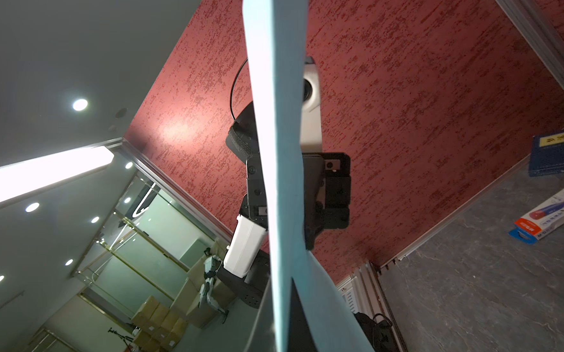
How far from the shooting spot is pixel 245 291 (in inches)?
17.62

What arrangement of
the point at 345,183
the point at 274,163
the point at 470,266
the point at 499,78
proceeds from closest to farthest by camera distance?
the point at 274,163, the point at 345,183, the point at 470,266, the point at 499,78

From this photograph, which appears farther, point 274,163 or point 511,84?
point 511,84

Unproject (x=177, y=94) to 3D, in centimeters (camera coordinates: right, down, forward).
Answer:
(-33.4, -24.4, 67.8)

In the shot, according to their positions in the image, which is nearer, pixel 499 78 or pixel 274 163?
pixel 274 163

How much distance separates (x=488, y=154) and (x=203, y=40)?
2.970ft

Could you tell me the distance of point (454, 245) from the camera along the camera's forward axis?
1.947 feet

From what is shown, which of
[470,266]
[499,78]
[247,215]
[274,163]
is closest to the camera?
[274,163]

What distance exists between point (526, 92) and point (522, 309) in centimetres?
52.5

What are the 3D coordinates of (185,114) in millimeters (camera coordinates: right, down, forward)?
(-316, -189, 697)

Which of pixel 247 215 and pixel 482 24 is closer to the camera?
pixel 247 215

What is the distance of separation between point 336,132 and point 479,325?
51.7 cm

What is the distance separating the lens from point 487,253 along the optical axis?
520 mm

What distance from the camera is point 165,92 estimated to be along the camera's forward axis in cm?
68.0

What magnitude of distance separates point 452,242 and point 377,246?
231 millimetres

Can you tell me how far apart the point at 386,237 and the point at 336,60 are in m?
0.572

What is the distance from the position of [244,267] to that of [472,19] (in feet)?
2.602

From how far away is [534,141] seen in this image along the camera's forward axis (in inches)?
22.78

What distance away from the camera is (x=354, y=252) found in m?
0.800

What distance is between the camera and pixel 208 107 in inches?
26.88

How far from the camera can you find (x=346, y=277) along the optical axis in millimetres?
838

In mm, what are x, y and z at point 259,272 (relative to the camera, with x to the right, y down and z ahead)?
(-50, 196, 479)

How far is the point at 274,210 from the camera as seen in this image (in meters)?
0.076
